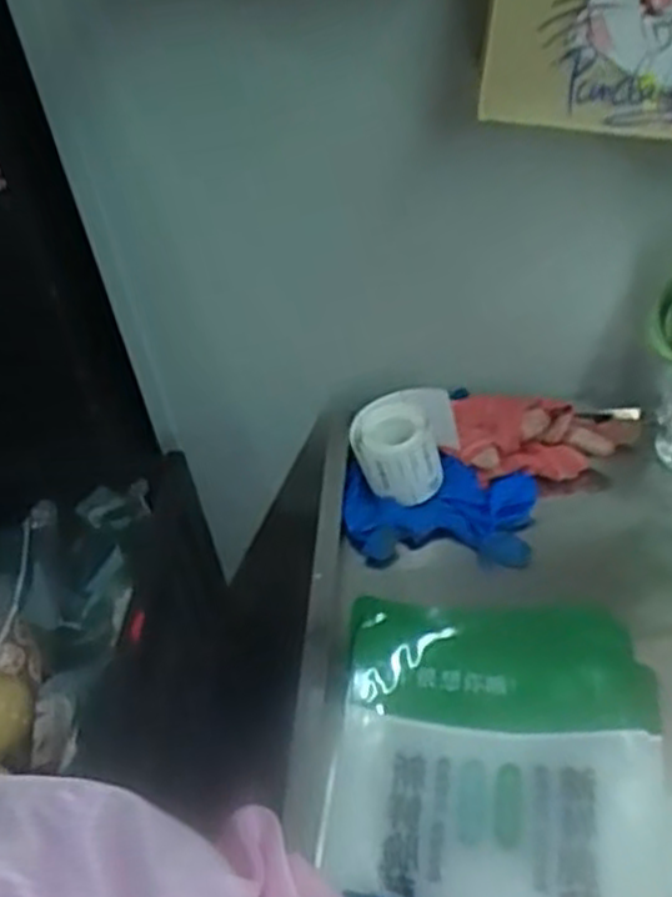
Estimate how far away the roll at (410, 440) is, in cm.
80.8
